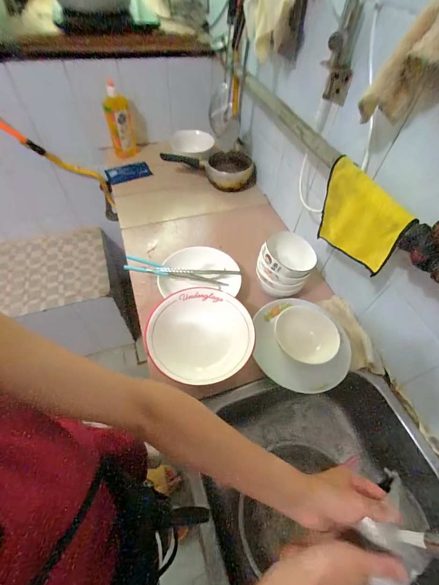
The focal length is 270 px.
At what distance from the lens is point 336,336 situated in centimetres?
49.9

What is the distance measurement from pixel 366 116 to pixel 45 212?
1191 mm

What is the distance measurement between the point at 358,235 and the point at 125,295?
2.888 feet

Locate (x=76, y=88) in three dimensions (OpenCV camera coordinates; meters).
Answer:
(-0.420, -0.599, 0.784)

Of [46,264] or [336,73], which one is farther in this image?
[46,264]

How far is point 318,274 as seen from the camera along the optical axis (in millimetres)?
665

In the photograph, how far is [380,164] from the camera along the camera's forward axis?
451 mm

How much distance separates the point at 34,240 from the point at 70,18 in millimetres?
781

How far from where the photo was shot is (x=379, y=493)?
31.9 centimetres

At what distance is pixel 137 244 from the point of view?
857 millimetres

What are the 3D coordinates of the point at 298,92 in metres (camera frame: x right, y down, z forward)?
(0.209, -0.526, 0.706)

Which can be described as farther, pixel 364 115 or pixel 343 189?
pixel 343 189

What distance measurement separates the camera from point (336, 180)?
455 millimetres

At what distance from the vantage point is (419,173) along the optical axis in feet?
1.362

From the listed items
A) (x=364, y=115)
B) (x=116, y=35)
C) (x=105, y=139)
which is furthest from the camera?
(x=105, y=139)

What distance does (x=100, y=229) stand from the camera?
3.831 feet

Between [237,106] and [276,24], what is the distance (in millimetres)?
294

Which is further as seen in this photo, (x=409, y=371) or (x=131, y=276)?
(x=131, y=276)

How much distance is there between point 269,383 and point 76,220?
1054 millimetres

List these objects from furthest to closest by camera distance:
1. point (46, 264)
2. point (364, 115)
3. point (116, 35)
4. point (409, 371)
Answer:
point (46, 264) > point (116, 35) > point (409, 371) > point (364, 115)

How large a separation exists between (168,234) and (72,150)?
515 millimetres

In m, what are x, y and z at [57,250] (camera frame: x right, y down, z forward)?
(-0.702, -0.183, 1.158)

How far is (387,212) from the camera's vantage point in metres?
0.385
